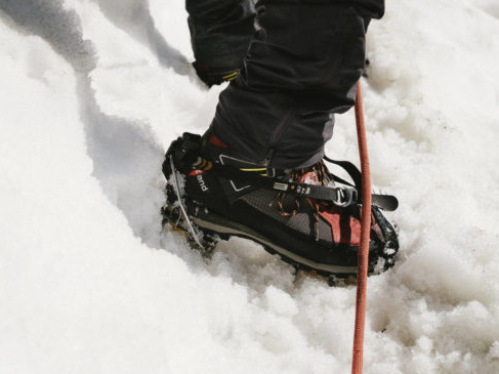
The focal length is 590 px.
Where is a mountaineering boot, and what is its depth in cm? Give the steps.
Location: (275, 207)
Endpoints: (164, 172), (396, 246)
Size in pixels = √((396 - 164)² + (246 - 172)²) = 244 px
Actual size ≈ 29.1 cm
Depth = focal length · actual size / size in pixels = 590 · 29.1 / 244 = 70.4 cm
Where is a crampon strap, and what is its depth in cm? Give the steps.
Location: (297, 188)
Endpoints: (193, 165), (396, 202)
Size in pixels = √((396 - 193)² + (202 - 165)²) = 206 px
Actual size ≈ 24.8 cm
Depth = focal length · actual size / size in pixels = 590 · 24.8 / 206 = 71.0 cm
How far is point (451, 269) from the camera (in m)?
0.710
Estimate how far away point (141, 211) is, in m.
0.713
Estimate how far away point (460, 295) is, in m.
0.702
